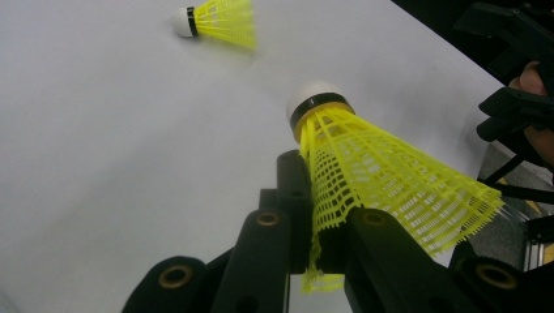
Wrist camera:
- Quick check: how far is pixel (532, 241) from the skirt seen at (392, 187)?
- 156.2 cm
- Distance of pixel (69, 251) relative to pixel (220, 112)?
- 15.0 cm
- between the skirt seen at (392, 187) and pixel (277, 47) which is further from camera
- pixel (277, 47)
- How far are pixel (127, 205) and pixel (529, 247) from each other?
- 156.5 cm
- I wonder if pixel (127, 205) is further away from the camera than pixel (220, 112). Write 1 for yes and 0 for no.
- 0
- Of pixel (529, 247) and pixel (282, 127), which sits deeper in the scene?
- pixel (529, 247)
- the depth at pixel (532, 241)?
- 119.0 cm
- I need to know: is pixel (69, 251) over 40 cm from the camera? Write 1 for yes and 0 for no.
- 0
